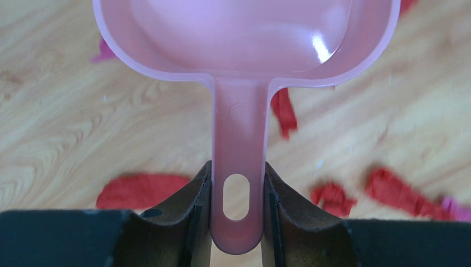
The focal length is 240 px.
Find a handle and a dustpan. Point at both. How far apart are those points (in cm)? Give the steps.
Handle: at (241, 105), depth ≈ 11.1 cm
Dustpan: at (252, 47), depth ≈ 13.2 cm
Offset across the image ≈ 3.5 cm
Depth offset = 13.2 - 11.1 = 2.1 cm
Total distance = √(offset across the image² + depth offset²) = √(3.5² + 2.1²) = 4.1 cm
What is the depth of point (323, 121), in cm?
25.7
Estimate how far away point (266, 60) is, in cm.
13.3
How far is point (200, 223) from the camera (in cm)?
7.2
